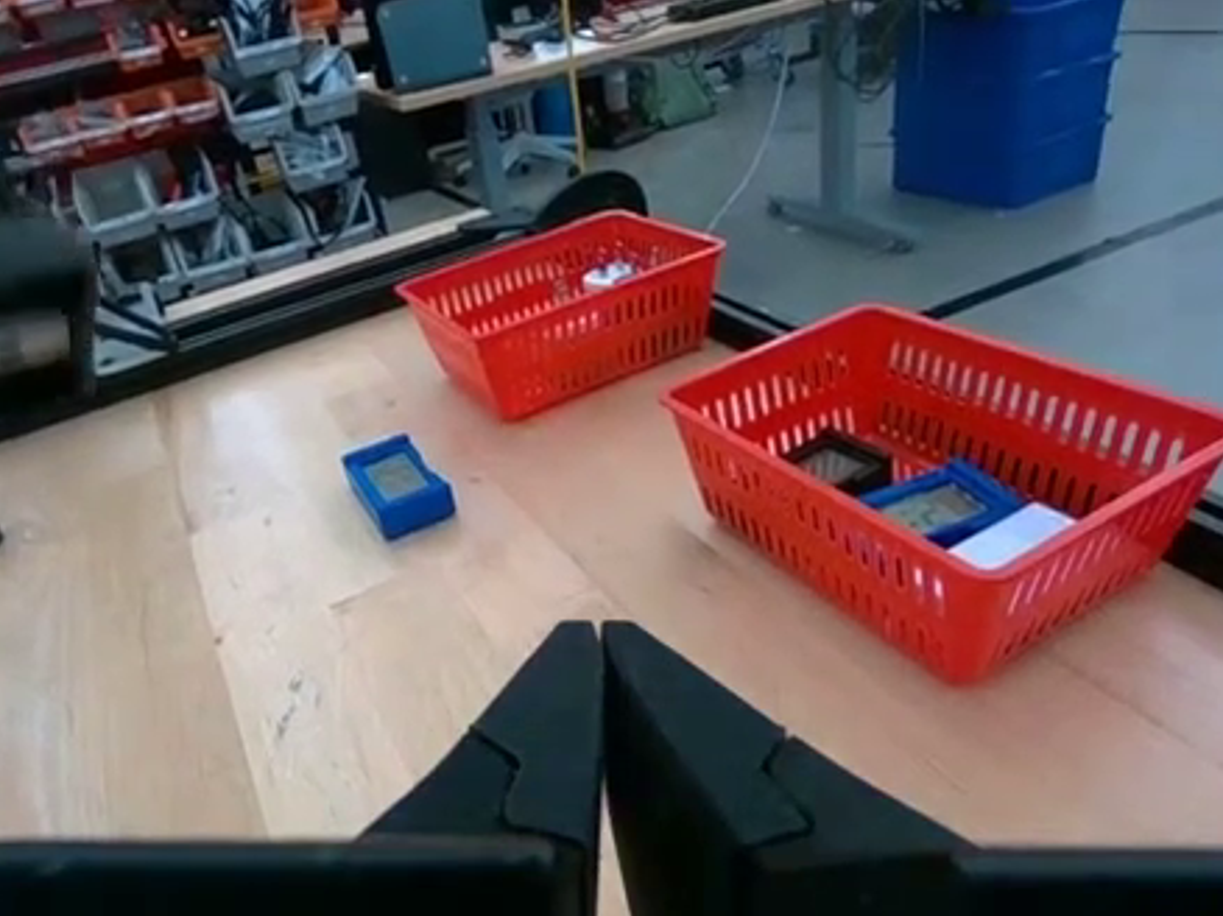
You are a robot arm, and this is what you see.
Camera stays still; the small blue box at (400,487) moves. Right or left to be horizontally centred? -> right
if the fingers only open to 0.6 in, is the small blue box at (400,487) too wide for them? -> Yes
